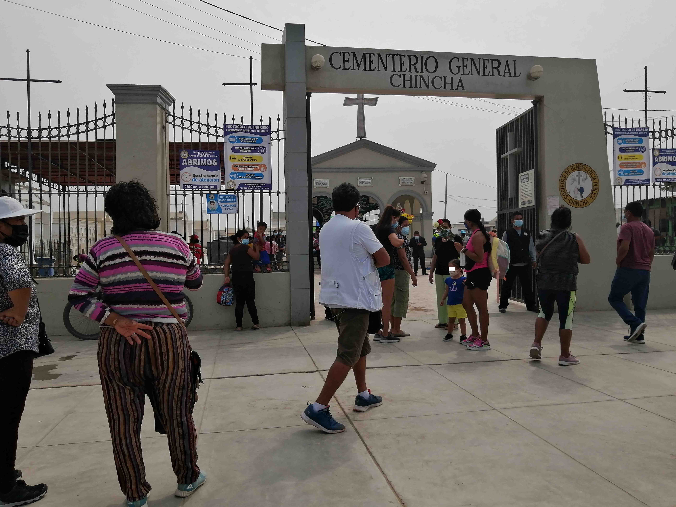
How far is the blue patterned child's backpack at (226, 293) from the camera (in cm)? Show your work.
Endpoints: (225, 284), (225, 305)
True span ≈ 33.8 cm
Apparent span = 305 - 284 = 21 px
Focal length ≈ 560 px
Depth = focal length · true span / apparent span = 560 · 33.8 / 21 = 901.3 cm
